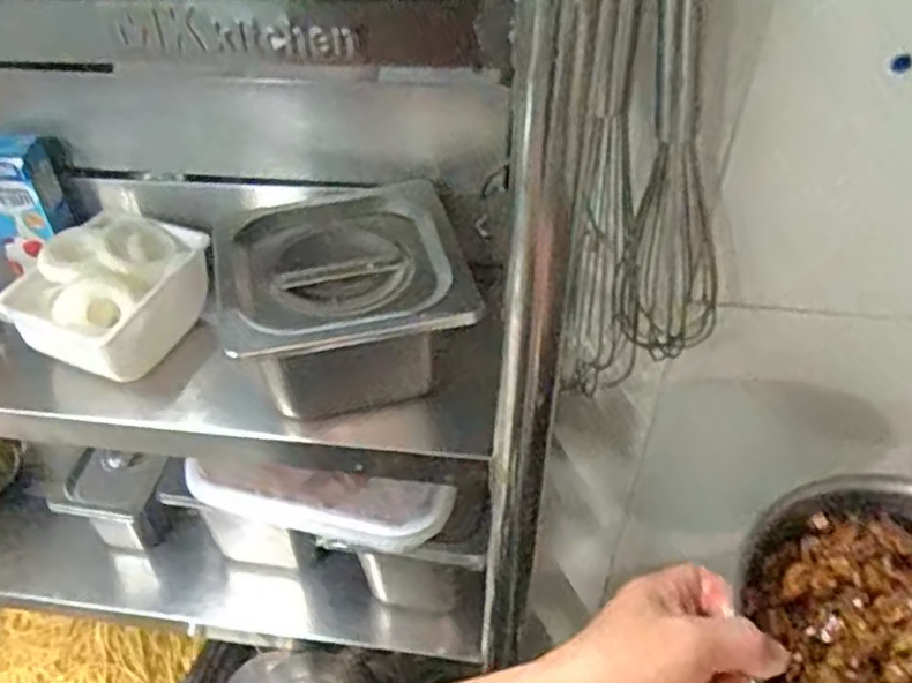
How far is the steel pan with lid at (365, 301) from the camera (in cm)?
62.1
